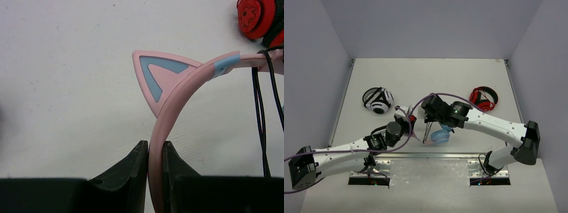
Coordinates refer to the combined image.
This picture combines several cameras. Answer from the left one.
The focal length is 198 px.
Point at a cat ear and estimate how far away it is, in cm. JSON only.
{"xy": [157, 76], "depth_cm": 14.5}
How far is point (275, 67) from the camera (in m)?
0.159
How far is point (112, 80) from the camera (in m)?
0.339
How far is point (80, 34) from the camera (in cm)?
37.1
